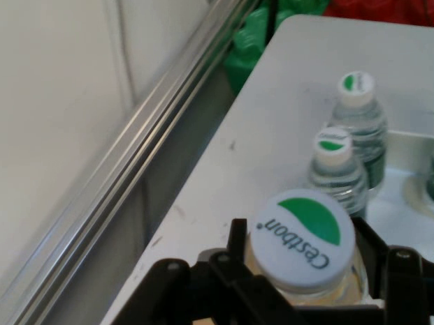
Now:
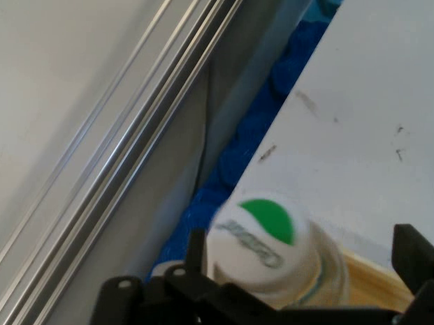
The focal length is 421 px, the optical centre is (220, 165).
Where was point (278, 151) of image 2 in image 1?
[162, 241]
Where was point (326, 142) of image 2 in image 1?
[188, 234]
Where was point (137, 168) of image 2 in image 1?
[82, 260]
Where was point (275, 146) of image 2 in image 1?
[161, 237]
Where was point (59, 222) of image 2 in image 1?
[25, 297]
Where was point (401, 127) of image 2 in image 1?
[226, 224]
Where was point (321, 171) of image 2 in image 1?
[184, 251]
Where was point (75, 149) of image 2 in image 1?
[39, 247]
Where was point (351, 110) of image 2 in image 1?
[202, 215]
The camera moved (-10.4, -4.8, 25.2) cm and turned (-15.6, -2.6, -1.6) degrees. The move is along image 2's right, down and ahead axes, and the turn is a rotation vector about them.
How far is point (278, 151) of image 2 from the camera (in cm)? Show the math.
Match in image 1: (162, 241)
Lens distortion: small
With the camera's turn undone = (162, 241) rotated by (15.6, 2.6, 1.6) degrees = (182, 124)
Disparity in x = 182 − 278 = -96 px
Pixels from centre = 182 − 220 = -38 px
Depth = (focal length × move right − pixels from centre × move ahead) ÷ disparity = (421 × (-10.4) − (-38) × 25.2) ÷ (-96) = (-4378.4 − (-957.6)) ÷ (-96) = -3420.8 ÷ (-96) = 35.6 cm
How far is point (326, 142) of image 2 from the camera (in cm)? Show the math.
Match in image 1: (188, 234)
Lens distortion: small
With the camera's turn undone = (188, 234) rotated by (15.6, 2.6, 1.6) degrees = (207, 118)
Disparity in x = 207 − 326 = -119 px
Pixels from centre = 207 − 220 = -13 px
Depth = (focal length × move right − pixels from centre × move ahead) ÷ disparity = (421 × (-10.4) − (-13) × 25.2) ÷ (-119) = (-4378.4 − (-327.6)) ÷ (-119) = -4050.8 ÷ (-119) = 34.0 cm
